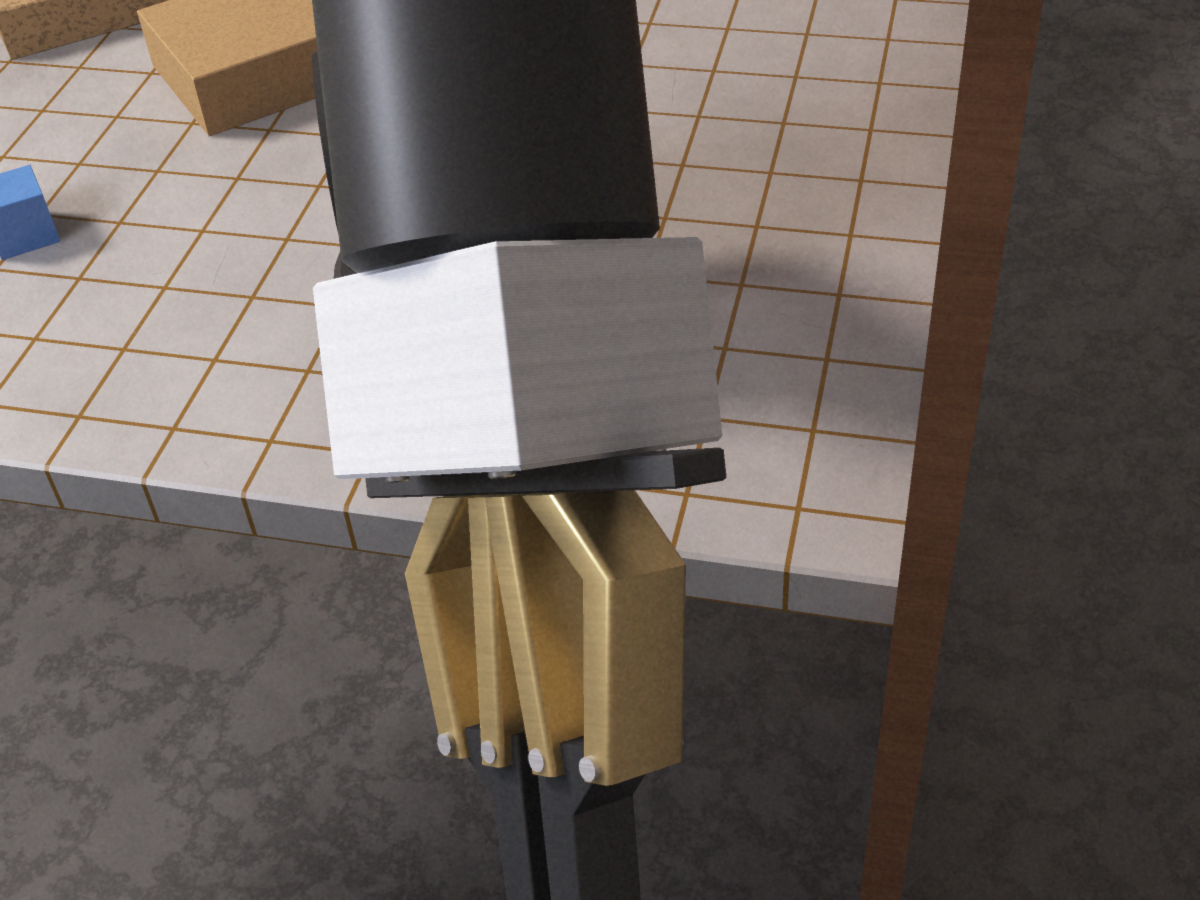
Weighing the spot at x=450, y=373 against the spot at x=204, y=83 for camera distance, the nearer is the spot at x=450, y=373.
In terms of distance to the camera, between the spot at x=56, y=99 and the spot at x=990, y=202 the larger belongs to the spot at x=56, y=99.
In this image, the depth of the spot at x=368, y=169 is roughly 28.4 cm.
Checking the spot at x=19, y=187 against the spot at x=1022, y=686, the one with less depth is the spot at x=19, y=187.
